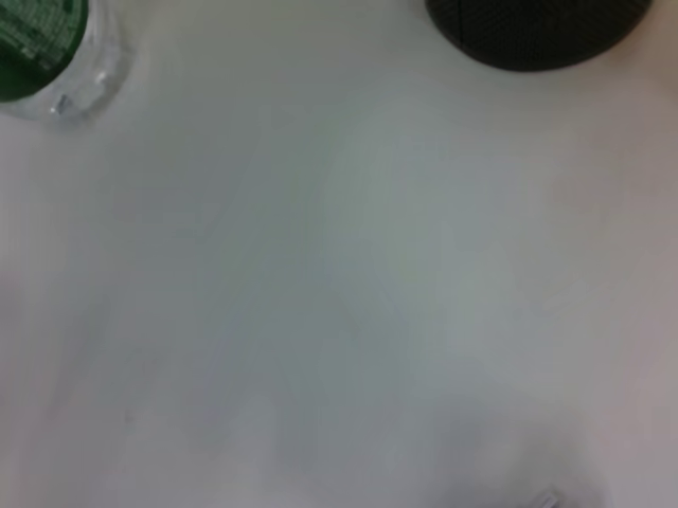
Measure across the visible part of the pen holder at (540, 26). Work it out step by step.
True span ≈ 5.7 cm
Edges: (444, 35), (625, 35)
Apparent span = 625 − 444 = 181 px
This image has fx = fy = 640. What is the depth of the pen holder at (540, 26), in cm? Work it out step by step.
Distance from the camera = focal length × true span / apparent span = 640 × 5.7 / 181 = 20.2 cm
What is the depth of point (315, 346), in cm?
21.4
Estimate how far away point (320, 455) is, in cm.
20.7
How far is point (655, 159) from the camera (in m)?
0.202
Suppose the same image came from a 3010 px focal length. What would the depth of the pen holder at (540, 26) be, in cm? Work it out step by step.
Distance from the camera = focal length × true span / apparent span = 3010 × 5.7 / 181 = 94.8 cm
